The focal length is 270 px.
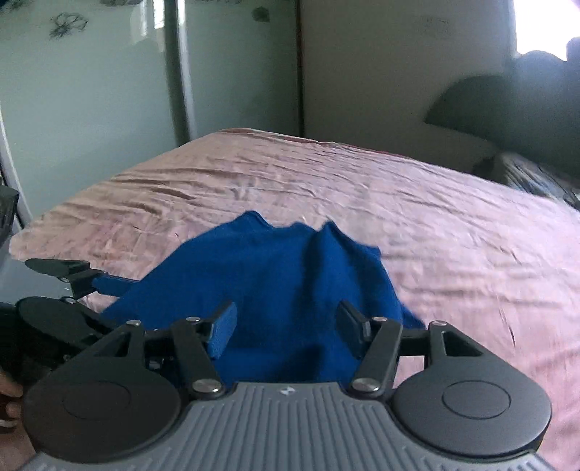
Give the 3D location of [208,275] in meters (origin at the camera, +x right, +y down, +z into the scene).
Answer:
(-0.065, 0.026, 0.211)

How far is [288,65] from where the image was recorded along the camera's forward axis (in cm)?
127.1

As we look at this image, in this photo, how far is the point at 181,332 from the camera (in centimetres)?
8.3

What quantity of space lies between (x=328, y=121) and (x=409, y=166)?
108.1cm

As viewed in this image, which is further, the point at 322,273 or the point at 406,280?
the point at 406,280

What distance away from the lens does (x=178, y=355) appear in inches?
2.73

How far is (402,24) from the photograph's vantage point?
902 millimetres

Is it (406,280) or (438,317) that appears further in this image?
(406,280)

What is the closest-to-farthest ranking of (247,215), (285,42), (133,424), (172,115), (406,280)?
(133,424), (406,280), (247,215), (172,115), (285,42)

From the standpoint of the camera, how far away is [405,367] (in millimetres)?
171

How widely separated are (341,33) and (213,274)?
1.485 m

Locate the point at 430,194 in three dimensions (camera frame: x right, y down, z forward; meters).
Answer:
(0.238, -0.081, 0.405)

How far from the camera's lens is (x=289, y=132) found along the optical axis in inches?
58.96

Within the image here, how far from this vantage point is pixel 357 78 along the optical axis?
120.5 centimetres

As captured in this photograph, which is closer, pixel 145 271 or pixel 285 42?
pixel 145 271

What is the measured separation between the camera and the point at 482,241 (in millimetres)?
297

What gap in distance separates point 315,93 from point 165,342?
1600 millimetres

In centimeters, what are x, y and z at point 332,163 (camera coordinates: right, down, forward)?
(8.7, -15.7, 51.2)

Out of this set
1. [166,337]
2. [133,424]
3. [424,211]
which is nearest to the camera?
[133,424]

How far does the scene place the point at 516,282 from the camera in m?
0.228

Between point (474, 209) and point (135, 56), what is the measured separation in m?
1.051

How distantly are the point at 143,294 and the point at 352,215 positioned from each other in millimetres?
272

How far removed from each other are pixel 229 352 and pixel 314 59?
1583mm
